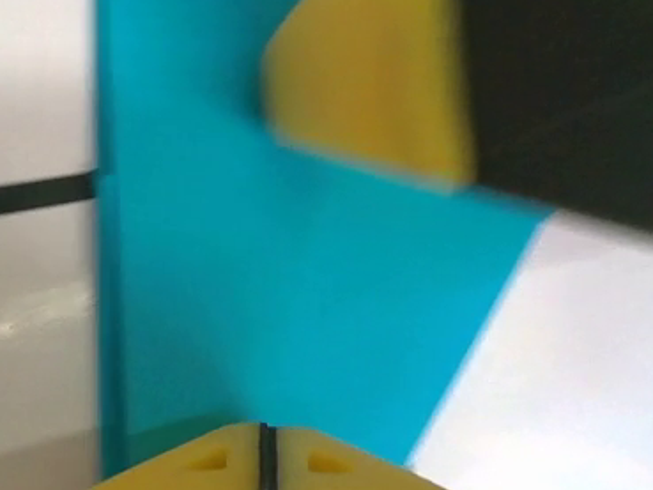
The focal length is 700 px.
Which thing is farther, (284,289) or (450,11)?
(284,289)

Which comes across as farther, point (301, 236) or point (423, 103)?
point (301, 236)

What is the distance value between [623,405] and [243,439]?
102mm

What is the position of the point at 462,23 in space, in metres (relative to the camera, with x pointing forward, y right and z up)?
(0.071, 0.014, 0.022)

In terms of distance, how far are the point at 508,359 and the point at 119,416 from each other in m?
0.076

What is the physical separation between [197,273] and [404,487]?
0.044m

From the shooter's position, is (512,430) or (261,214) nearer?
(261,214)

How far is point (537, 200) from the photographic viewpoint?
0.233 feet

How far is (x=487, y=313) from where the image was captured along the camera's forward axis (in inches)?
5.35

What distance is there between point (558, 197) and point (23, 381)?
0.224ft

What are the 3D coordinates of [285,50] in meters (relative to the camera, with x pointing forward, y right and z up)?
(0.098, -0.006, 0.028)

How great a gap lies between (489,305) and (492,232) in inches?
0.55

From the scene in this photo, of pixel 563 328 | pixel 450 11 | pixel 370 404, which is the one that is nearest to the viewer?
pixel 450 11

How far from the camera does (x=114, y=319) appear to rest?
0.096 metres

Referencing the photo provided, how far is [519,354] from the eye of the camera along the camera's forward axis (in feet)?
0.459

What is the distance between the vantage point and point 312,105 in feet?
0.304

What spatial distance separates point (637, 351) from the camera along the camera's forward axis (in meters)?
0.161

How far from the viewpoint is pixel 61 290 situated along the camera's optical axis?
92 mm

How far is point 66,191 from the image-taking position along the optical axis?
0.305 ft

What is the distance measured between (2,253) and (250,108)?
0.144ft

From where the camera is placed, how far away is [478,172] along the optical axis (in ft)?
0.237

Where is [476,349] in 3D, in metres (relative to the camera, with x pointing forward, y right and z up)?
(0.134, 0.027, -0.019)

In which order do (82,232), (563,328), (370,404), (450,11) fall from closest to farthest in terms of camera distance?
(450,11) < (82,232) < (370,404) < (563,328)
